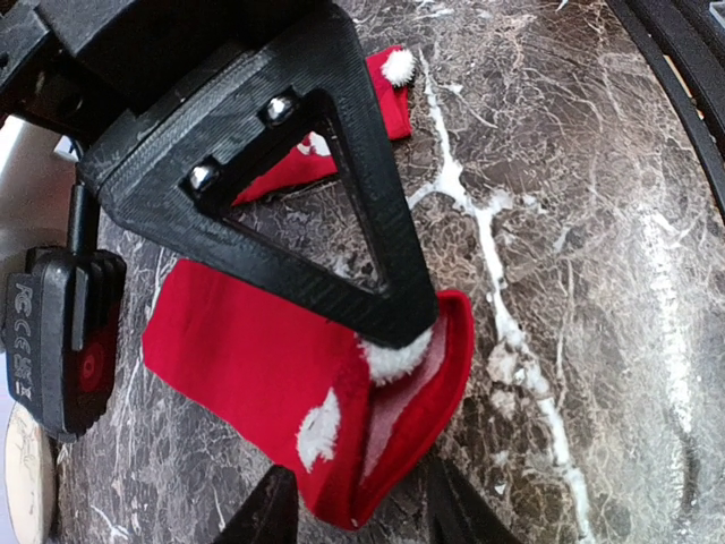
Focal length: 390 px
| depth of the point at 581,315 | 122mm |
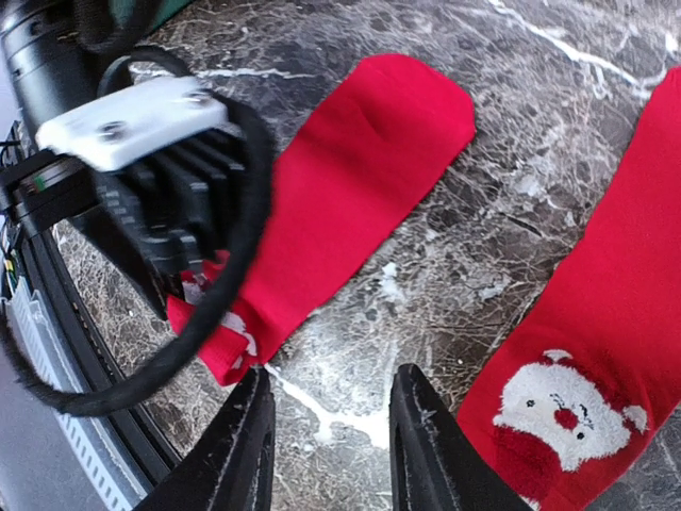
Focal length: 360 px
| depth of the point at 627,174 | 123mm |
